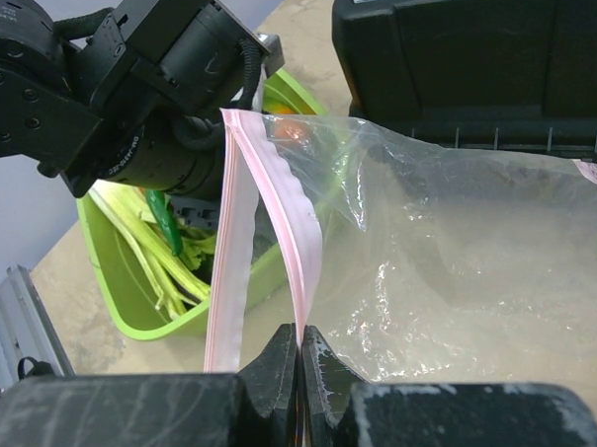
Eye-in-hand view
Q1. I'd like the distance from the camera to the spot at pixel (156, 220). Use centimeters.
A1. 42.6 centimetres

Q2. I want to know how far the spot at pixel (46, 193) is from the camera. Use centimeters.
A2. 62.5 centimetres

Q3. How far does the camera sit from the spot at pixel (553, 104)? Use centimeters.
A3. 24.9 centimetres

Q4. which is deeper the spot at pixel (281, 366) or the spot at pixel (499, 57)
A4. the spot at pixel (499, 57)

Q5. Tell me how far into the scene the spot at pixel (328, 365) sits, measured from the camera. Use centimeters.
A5. 9.7 centimetres

Q6. What distance separates the spot at pixel (42, 37) from the camera? Use centimeters.
A6. 20.0 centimetres

